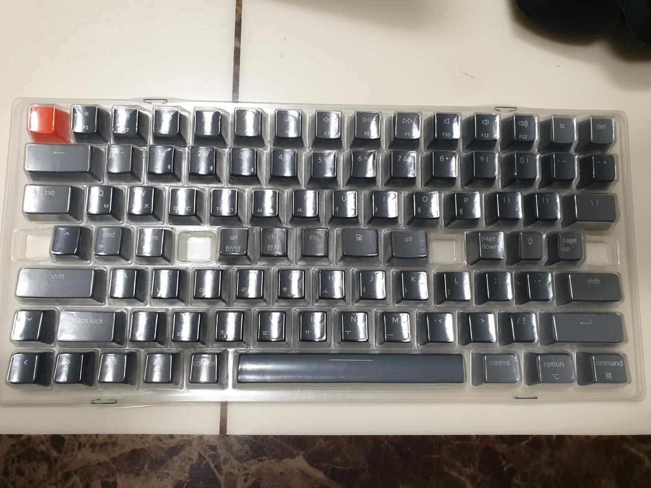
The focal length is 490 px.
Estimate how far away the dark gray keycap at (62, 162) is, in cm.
25.5
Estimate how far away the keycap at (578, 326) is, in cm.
25.9
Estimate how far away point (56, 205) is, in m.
0.251
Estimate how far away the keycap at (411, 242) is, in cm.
25.8
